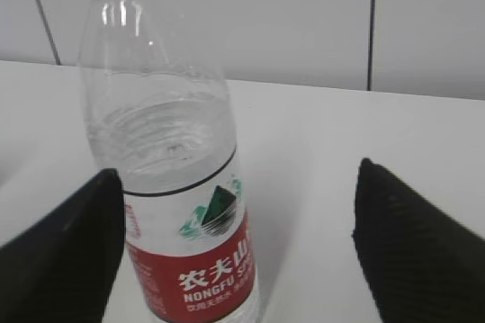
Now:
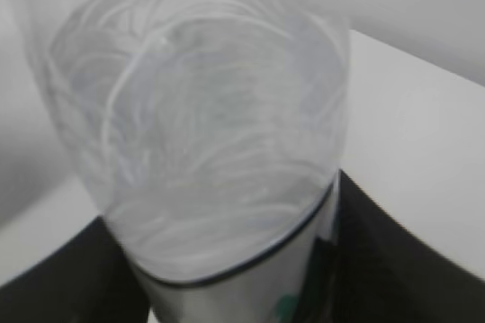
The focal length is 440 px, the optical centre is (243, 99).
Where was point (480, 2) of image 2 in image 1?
[314, 31]
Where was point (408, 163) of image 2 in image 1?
[299, 154]
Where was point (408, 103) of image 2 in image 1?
[290, 115]
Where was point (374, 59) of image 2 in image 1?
[260, 94]
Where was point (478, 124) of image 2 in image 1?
[341, 113]
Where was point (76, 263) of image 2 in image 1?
on the gripper
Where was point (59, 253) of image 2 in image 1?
on the gripper
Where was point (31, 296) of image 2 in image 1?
on the gripper
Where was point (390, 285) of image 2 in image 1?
on the gripper
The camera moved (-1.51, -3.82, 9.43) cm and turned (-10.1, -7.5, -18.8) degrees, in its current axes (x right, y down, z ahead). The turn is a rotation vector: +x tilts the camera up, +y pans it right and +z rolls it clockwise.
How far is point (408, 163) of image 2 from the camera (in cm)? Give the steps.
Match in image 1: (299, 154)
Lens distortion: small
Without the rotation = (299, 154) rotated by (10.1, 7.5, 18.8) degrees = (349, 103)
Disparity in y = 103 − 163 = -60 px
Pixels from centre = 103 − 99 = 4 px
Depth = (focal length × move down − pixels from centre × move ahead) / disparity = (440 × (-3.82) − 4 × 9.43) / (-60) = (-1680.8 − 37.72) / (-60) = -1718.52 / (-60) = 28.6 cm
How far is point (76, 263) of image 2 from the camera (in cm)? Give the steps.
Match in image 1: it moves with the camera, so can't triangulate
Depth ≈ 7.6 cm
